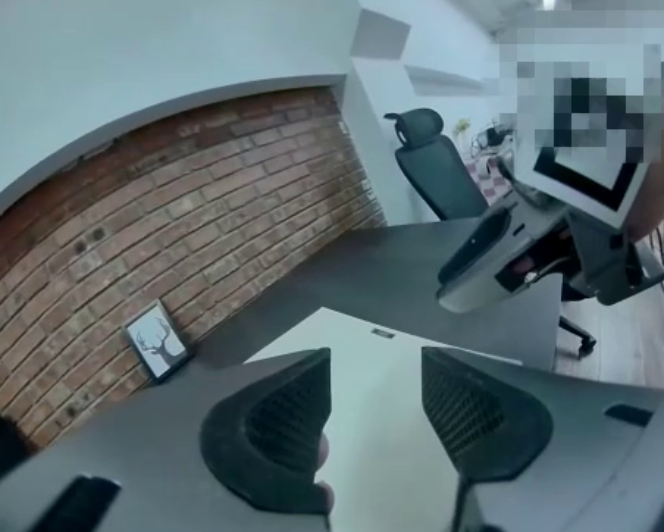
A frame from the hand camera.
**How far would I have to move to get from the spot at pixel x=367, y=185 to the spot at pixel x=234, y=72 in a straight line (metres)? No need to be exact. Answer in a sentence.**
Measured in 3D, the distance from the spot at pixel x=367, y=185 to the spot at pixel x=234, y=72 is 0.74m.

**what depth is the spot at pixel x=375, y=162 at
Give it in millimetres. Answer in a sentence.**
From the viewpoint of this photo, the spot at pixel x=375, y=162 is 949mm away.

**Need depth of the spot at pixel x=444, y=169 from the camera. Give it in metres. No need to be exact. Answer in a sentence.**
Along the camera's viewing axis, the spot at pixel x=444, y=169 is 0.77m out.

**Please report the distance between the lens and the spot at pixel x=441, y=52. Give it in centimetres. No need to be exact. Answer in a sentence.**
The range from the camera to the spot at pixel x=441, y=52 is 118cm.

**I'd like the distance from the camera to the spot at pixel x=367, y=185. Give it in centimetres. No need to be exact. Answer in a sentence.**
The camera is separated from the spot at pixel x=367, y=185 by 104cm.

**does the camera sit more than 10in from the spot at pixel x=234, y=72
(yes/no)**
yes

